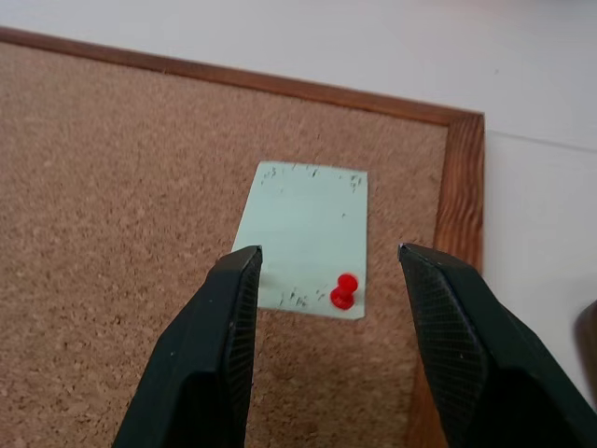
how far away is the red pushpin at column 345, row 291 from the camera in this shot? roughly 123 millimetres
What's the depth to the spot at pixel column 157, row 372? roughly 61 millimetres
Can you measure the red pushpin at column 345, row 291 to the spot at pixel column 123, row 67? roughly 217 millimetres
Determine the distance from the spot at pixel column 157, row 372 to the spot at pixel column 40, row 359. roughly 76 millimetres
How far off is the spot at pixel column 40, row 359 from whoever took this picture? roughly 112 millimetres
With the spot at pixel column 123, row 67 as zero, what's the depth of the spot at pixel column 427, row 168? roughly -67 millimetres
